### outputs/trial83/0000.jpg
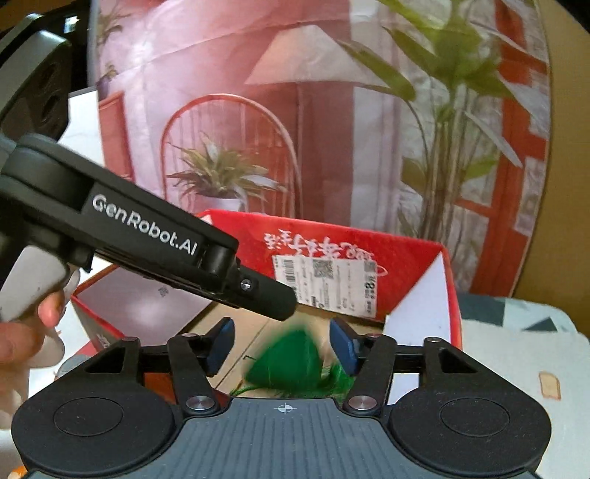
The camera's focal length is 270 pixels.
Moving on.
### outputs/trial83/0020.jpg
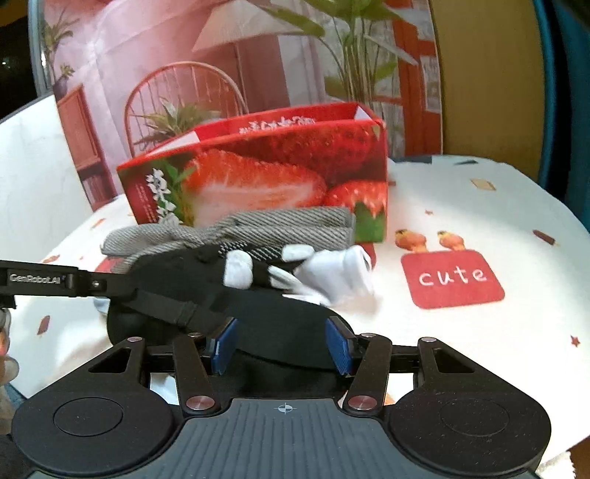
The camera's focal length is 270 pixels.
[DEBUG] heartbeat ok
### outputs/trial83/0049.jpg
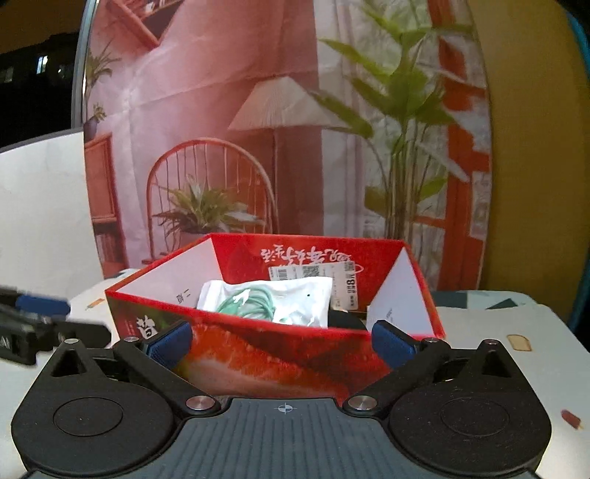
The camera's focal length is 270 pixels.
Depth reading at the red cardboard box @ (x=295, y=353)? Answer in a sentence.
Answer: The red cardboard box @ (x=295, y=353) is at a depth of 19.0 centimetres.
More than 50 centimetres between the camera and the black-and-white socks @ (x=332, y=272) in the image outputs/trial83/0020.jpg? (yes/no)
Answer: no
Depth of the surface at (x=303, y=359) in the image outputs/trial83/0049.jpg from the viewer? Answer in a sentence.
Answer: Relative to the camera, the surface at (x=303, y=359) in the image outputs/trial83/0049.jpg sits at a depth of 19.0 centimetres.
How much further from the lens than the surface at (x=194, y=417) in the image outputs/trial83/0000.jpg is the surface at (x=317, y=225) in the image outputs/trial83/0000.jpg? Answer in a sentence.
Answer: From the viewpoint, the surface at (x=317, y=225) in the image outputs/trial83/0000.jpg is farther than the surface at (x=194, y=417) in the image outputs/trial83/0000.jpg by approximately 26.9 centimetres.
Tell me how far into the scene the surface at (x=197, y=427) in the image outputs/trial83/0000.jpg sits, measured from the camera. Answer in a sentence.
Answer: The surface at (x=197, y=427) in the image outputs/trial83/0000.jpg sits 4.8 centimetres from the camera.
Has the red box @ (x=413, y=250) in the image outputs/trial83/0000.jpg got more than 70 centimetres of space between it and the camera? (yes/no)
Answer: no
